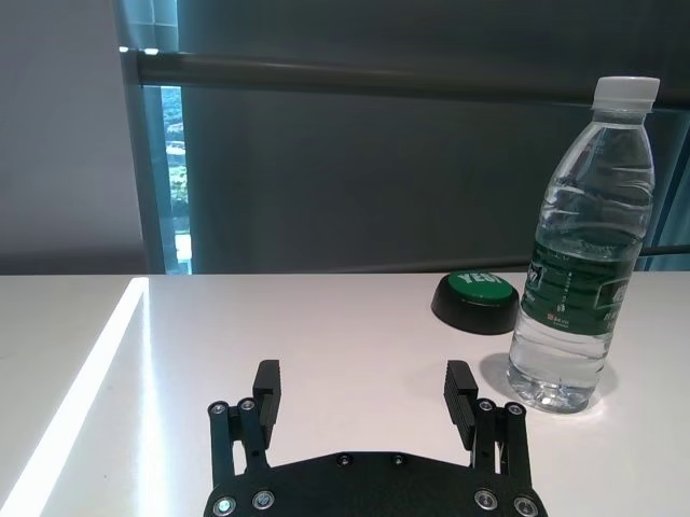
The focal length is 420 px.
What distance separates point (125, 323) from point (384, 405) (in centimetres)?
25.2

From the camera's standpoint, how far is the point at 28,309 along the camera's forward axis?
15.94 inches

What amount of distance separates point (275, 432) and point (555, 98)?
2.669 ft

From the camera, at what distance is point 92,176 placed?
1.593ft

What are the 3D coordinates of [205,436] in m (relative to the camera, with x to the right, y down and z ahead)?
(-0.088, 0.116, 0.272)

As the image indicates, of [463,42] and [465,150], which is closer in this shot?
[463,42]

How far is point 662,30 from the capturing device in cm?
104.0

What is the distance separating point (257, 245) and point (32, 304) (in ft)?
1.924

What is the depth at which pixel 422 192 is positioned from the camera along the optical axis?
1.034m

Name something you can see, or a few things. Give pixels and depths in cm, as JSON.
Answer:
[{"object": "black-based green button", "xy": [477, 296], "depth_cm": 40.3}]

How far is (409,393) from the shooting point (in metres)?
0.321

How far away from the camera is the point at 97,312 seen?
40.5 cm

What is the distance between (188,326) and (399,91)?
0.519m

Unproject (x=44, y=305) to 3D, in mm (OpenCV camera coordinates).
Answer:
(-293, 47, 413)

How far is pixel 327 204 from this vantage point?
3.234 feet

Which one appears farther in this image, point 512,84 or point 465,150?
point 465,150

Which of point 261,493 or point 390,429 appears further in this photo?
point 390,429

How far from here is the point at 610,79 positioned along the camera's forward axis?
24.4cm
